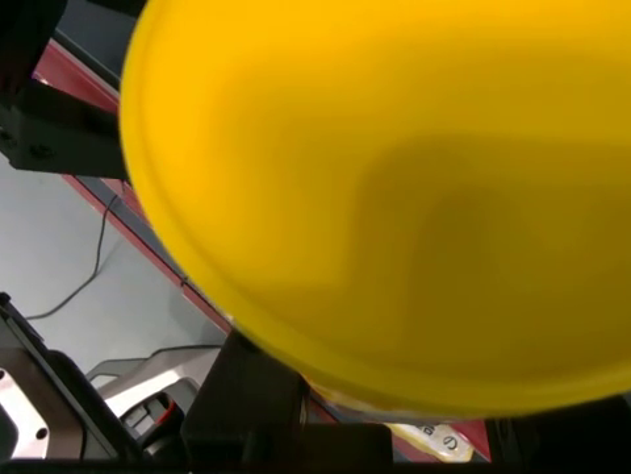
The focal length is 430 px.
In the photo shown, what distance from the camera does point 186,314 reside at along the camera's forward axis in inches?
48.07

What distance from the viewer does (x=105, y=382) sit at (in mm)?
962

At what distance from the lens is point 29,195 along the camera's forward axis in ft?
4.67

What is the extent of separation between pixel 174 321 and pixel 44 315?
0.38 meters

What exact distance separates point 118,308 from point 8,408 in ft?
3.19

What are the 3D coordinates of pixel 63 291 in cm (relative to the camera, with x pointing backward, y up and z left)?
(-129.5, -15.8, 72.0)

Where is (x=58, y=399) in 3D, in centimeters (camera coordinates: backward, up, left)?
(-35.2, -12.7, 20.0)

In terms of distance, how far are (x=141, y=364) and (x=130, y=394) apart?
0.06m

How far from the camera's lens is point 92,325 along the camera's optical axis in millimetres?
1251

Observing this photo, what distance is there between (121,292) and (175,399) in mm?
439

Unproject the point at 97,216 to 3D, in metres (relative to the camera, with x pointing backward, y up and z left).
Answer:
(-1.366, 0.061, 0.659)

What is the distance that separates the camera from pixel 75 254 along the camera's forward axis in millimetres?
1332

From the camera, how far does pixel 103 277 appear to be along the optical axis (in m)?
1.30

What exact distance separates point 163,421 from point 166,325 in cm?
31.3

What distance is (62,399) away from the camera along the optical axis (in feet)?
1.16

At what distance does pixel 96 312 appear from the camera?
1261 mm

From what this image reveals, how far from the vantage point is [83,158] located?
0.562 feet

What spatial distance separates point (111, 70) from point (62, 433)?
29.1cm
